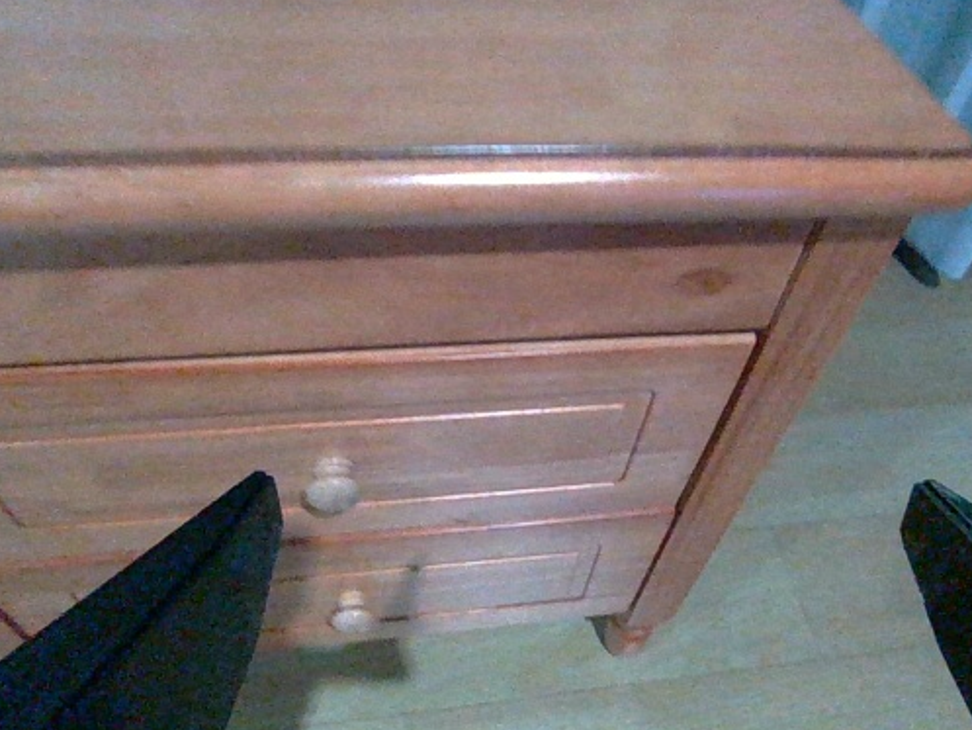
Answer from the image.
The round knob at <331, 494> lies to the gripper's left.
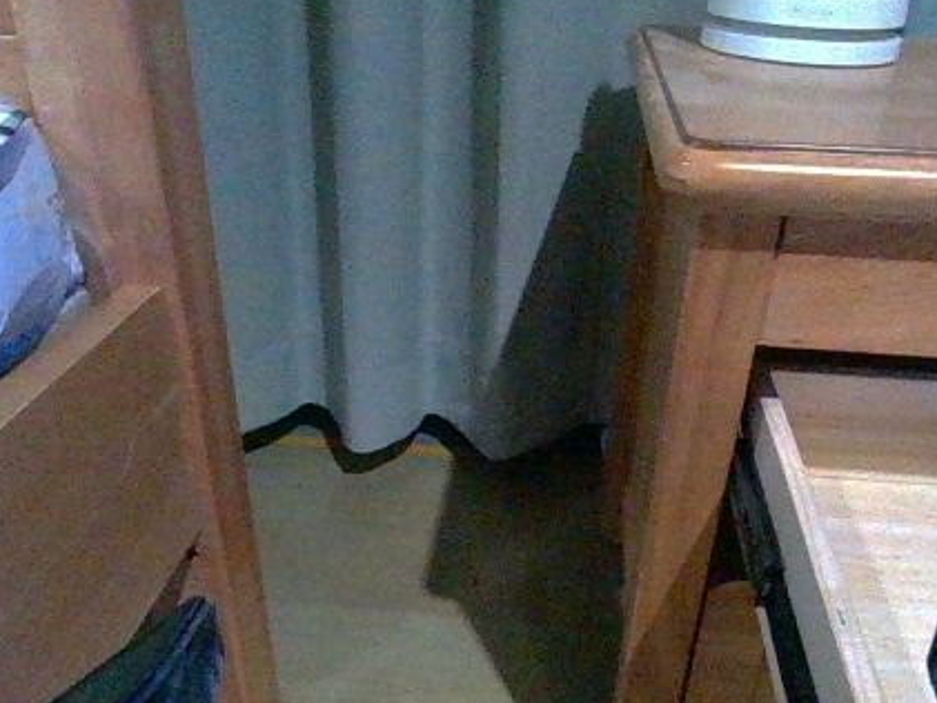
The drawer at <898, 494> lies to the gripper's right.
